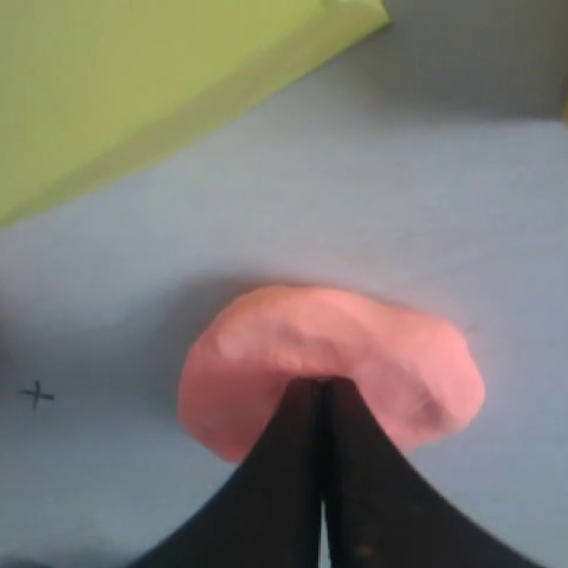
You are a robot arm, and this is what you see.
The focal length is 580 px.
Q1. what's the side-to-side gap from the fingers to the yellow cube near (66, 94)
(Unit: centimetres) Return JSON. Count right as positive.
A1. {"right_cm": -3.1}

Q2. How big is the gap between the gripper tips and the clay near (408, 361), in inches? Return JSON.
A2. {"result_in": 0.9}

